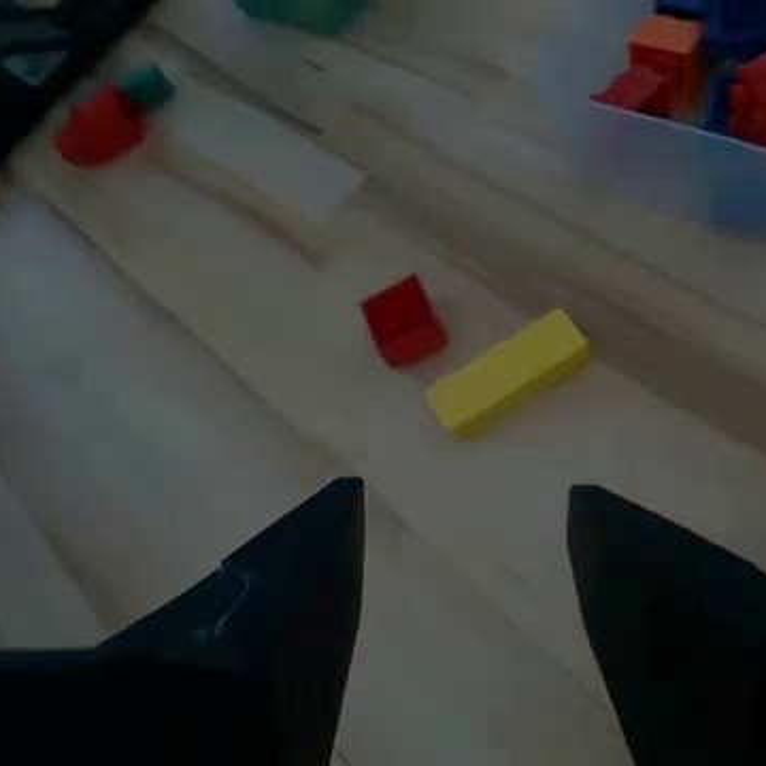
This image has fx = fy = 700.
<question>What would the yellow bar at <541, 354> measure tip to tip in millimetres?</question>
<answer>72 millimetres</answer>
<question>Let me know whether the yellow bar at <541, 354> exceeds 14 millimetres in width.</question>
<answer>yes</answer>
<question>Give me the width of the red block at <409, 337>, please. Measure in millimetres.</question>
<answer>31 millimetres</answer>
<question>How far off is the small red cube at <641, 94> from whoever took this picture in millimetres?</question>
<answer>319 millimetres</answer>
